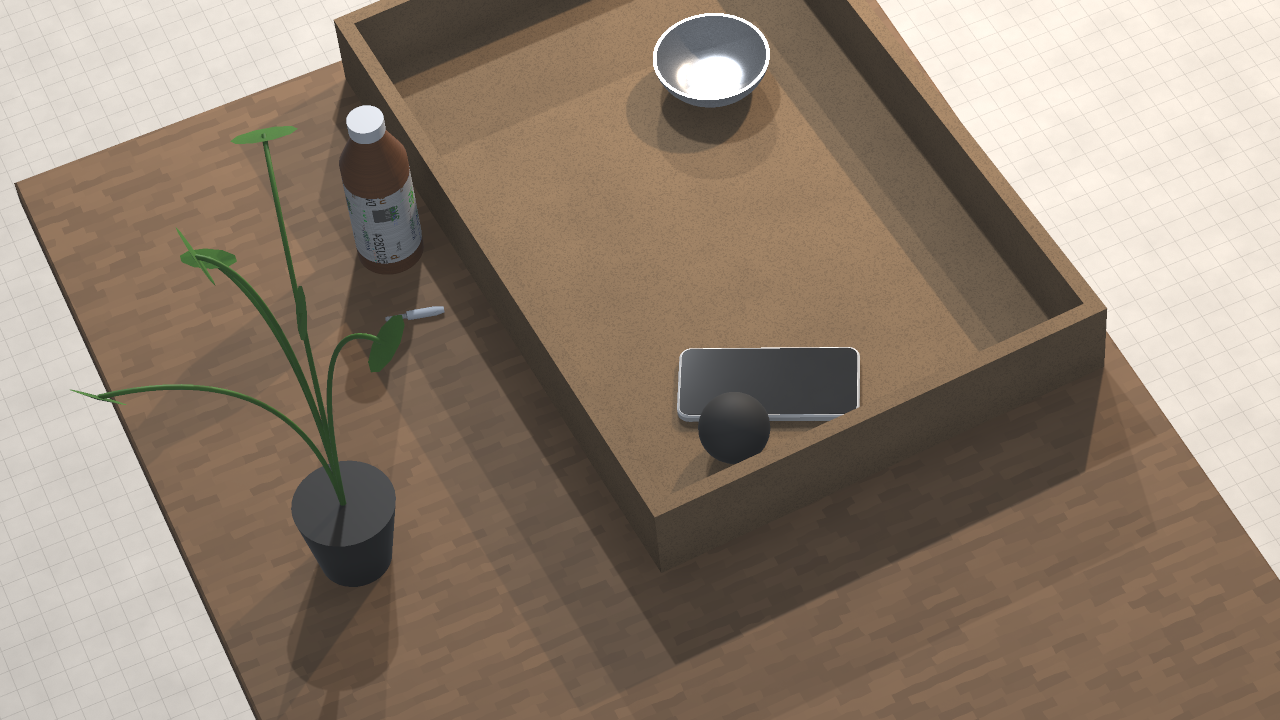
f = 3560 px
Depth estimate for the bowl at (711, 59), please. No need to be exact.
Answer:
3.1 m
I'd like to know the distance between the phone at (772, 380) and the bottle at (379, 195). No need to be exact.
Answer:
0.4 m
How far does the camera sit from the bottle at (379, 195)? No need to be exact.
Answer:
2.9 m
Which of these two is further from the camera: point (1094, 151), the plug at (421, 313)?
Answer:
point (1094, 151)
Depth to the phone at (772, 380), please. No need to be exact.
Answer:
2.8 m
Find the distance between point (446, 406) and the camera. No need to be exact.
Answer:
2.9 m
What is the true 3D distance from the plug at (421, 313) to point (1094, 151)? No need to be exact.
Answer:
1.2 m
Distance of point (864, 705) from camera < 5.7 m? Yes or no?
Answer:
yes
